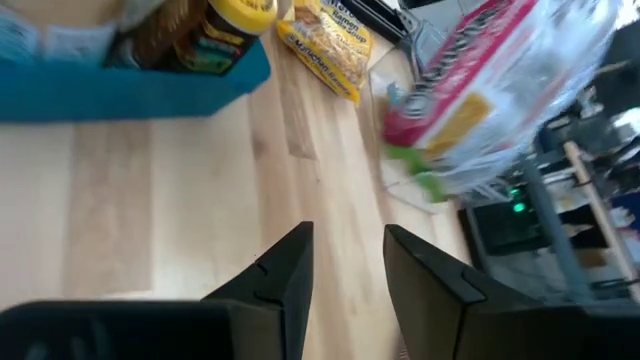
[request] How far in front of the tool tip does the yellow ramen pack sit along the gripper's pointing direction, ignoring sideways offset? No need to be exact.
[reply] 32 cm.
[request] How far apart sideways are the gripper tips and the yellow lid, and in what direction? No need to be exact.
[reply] Left by 6 cm.
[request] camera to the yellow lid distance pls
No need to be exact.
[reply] 19 cm.
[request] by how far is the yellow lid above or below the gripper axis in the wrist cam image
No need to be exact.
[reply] Up by 8 cm.
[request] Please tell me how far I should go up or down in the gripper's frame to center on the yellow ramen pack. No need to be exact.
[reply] Up by 8 cm.
